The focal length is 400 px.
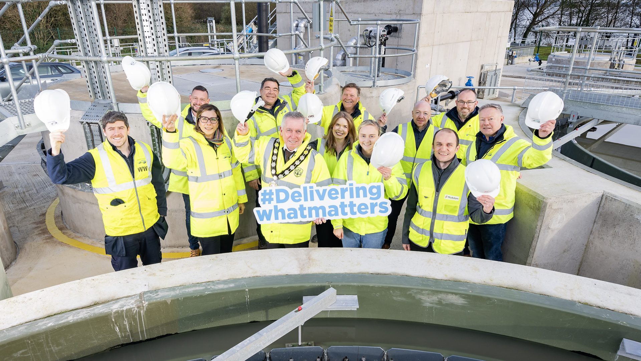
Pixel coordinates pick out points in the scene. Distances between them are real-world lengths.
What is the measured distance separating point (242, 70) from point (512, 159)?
20.9ft

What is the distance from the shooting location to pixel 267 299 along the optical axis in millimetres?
3016

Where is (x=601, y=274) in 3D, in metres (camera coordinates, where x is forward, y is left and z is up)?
(3.92, -2.72, -0.91)

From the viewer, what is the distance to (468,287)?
2967 millimetres

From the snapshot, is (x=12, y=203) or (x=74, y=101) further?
(x=12, y=203)

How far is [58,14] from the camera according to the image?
73.4 ft

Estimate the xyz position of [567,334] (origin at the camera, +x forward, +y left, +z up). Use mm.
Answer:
(2852, -1741, -1086)

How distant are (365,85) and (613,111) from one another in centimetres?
421

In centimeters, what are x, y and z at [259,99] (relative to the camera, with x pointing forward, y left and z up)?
(417, 63, 83)

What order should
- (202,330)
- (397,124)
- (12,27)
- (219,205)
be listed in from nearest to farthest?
(202,330), (219,205), (397,124), (12,27)

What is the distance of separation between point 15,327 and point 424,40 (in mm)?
10920

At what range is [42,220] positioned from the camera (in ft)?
18.7

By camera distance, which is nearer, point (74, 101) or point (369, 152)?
point (369, 152)

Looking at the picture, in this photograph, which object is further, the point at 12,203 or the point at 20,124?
the point at 12,203

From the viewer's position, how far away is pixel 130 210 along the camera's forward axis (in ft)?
11.0

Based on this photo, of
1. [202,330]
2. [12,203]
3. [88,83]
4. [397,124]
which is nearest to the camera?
[202,330]

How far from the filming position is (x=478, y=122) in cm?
429

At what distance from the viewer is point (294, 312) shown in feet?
8.05

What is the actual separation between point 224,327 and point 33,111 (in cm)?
310

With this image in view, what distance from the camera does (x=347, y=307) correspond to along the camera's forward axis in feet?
9.41

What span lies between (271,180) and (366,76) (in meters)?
6.57

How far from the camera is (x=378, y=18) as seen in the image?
11711 mm

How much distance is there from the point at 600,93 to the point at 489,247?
4.55m
